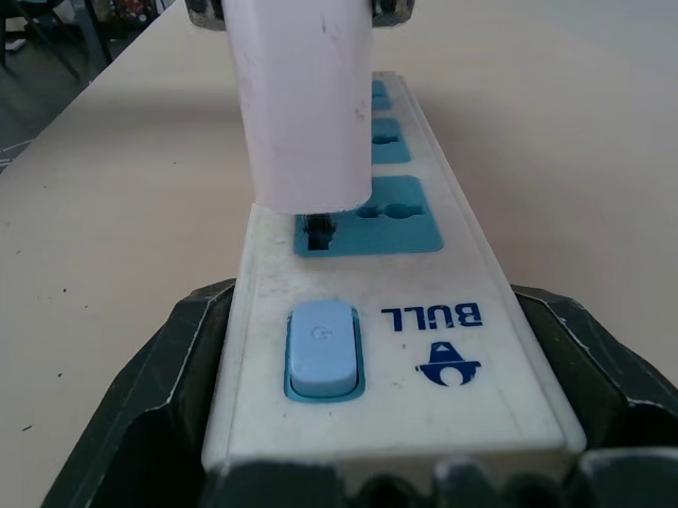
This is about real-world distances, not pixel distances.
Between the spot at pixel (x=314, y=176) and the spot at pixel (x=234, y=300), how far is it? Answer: approx. 3.0 centimetres
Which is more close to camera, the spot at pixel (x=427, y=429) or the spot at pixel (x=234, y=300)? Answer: the spot at pixel (x=427, y=429)
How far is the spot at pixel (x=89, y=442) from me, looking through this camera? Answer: approx. 5.6 centimetres
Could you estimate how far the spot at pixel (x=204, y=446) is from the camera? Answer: approx. 6.0 centimetres
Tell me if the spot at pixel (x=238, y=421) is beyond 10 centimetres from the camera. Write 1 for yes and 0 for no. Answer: 0
